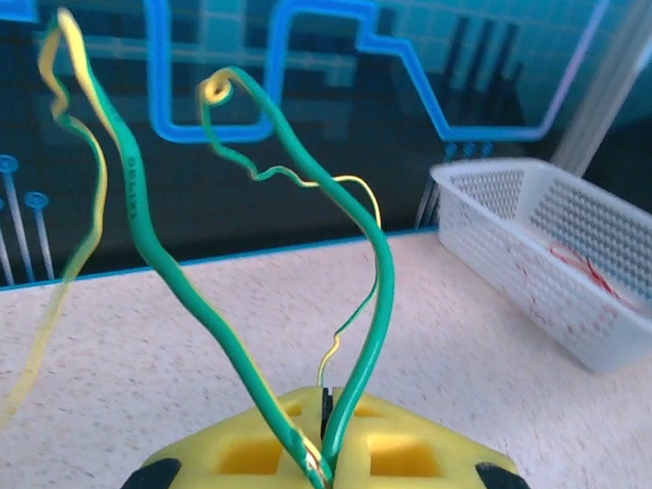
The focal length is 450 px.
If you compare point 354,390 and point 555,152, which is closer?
point 354,390

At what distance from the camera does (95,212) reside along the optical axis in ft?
1.495

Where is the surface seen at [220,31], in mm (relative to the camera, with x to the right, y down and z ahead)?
(-99, -201, 423)

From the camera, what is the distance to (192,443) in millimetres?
69

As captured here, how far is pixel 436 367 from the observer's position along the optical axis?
0.459 m

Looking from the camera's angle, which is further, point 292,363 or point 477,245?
point 477,245

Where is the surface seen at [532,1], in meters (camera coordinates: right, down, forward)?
(0.261, -0.307, 0.567)

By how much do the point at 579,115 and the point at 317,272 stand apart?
0.516 m

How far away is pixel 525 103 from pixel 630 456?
47.8 cm

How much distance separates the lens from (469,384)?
44.7 centimetres

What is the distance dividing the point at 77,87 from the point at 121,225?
0.149 meters

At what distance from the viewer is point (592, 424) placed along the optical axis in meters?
0.433

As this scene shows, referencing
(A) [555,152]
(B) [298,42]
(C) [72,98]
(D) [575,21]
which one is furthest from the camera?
(A) [555,152]

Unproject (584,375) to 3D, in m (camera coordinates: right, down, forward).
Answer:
(0.282, 0.143, 0.487)

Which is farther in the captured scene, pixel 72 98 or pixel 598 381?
pixel 598 381

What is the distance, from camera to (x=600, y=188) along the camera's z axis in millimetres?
739

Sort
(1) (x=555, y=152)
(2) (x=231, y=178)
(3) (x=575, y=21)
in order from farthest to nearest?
(1) (x=555, y=152) → (3) (x=575, y=21) → (2) (x=231, y=178)

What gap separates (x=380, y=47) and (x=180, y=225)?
11.99 inches

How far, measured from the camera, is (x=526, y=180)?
0.728 metres

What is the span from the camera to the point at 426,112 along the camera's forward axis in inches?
23.28

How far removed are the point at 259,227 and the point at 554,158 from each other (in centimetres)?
53.1

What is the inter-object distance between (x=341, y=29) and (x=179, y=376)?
1.257 ft

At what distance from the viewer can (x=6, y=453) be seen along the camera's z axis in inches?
12.30
